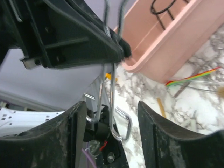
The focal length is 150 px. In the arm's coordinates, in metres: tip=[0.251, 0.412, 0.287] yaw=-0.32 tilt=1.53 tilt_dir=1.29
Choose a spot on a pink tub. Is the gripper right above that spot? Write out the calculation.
Pink tub: at (177, 35)
Going straight down, the gripper lands at: (204, 151)
Gap right in the image ≈ 0.056 m, after correcting for the viewing angle (in raw pixels, the point is left of the landing spot)
Gap up in the image ≈ 0.208 m
Image right, in the arm's axes = (cos(yaw), sin(yaw)) = (cos(-0.32), sin(-0.32)) = (0.949, -0.315)
Image up, in the arm's axes = (-sin(yaw), cos(yaw)) = (0.315, 0.949)
Move = gap right × image right + gap up × image up = 0.056 × (0.949, -0.315) + 0.208 × (0.315, 0.949) = (0.119, 0.180) m
Goal = tip + move = (0.251, 0.412) + (0.119, 0.180) = (0.370, 0.592) m
Length of the move = √(0.119² + 0.180²) = 0.216 m
Lined up (within 0.02 m)? 0.216 ≥ 0.02, so no
